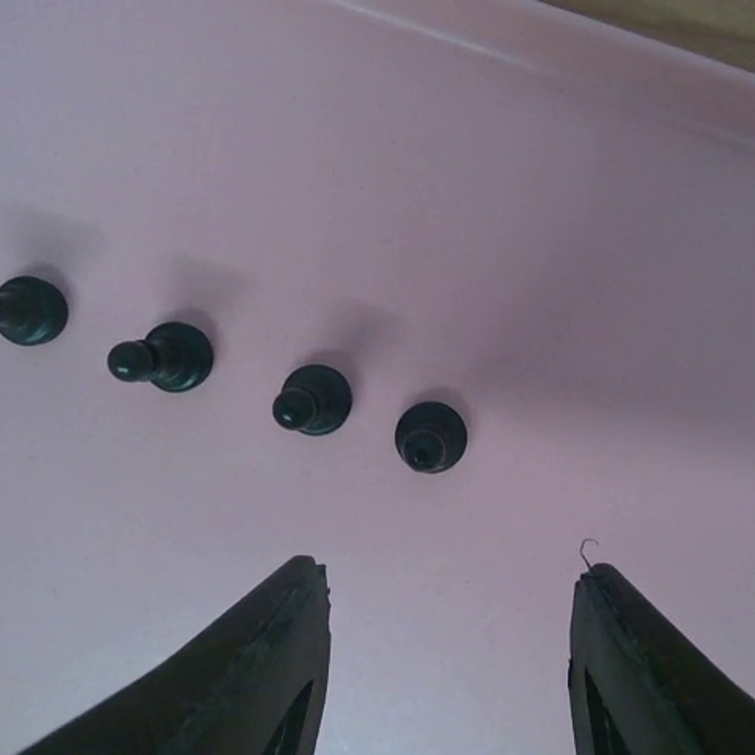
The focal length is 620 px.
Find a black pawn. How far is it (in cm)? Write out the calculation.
Pixel: (173, 360)
Endpoints: (155, 385), (168, 323)
Apparent span = √((168 − 155)² + (385 − 323)²) = 63 px
Physical span ≈ 1.4 cm
Depth = focal length × physical span / apparent span = 620 × 1.4 / 63 = 13.8 cm
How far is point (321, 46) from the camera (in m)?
0.134
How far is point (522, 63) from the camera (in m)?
0.131
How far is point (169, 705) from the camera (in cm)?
5.5
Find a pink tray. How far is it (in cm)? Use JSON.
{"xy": [666, 263], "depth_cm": 13.2}
